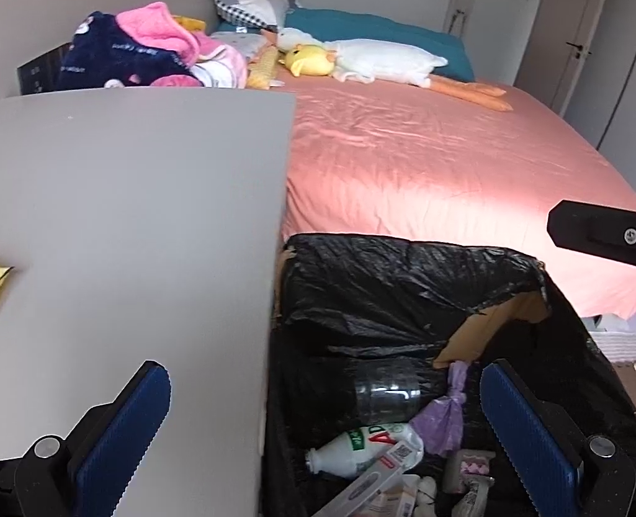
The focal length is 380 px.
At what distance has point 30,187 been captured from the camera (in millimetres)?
268

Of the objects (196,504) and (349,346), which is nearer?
(196,504)

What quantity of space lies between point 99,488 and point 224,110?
16.40 inches

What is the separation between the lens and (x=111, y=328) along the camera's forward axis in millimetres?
186

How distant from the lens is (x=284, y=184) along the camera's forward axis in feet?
1.02

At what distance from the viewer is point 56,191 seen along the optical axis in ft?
0.87

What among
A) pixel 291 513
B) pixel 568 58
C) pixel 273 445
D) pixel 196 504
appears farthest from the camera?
pixel 568 58

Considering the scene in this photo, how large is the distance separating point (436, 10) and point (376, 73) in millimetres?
1667

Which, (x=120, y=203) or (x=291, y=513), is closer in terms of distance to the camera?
(x=291, y=513)

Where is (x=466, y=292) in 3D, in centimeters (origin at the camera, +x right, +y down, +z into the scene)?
(18.0, 4.1, 43.9)

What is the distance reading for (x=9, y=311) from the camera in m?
0.18

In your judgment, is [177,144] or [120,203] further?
[177,144]

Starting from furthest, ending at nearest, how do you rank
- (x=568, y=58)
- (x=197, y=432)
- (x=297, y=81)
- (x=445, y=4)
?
1. (x=445, y=4)
2. (x=568, y=58)
3. (x=297, y=81)
4. (x=197, y=432)

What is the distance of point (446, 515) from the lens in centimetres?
35.4

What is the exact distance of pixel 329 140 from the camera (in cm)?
100.8

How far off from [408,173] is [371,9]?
7.502 feet

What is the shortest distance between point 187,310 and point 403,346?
1.180ft

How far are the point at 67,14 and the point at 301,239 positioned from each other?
2.270 ft

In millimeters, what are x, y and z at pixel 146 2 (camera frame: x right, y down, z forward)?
(-508, -753, 857)

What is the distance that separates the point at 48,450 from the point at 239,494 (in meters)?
0.10

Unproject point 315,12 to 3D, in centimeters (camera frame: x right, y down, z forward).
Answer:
(-2.1, -131.4, 174.5)

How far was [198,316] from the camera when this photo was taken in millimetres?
202

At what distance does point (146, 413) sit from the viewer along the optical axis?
9.0cm
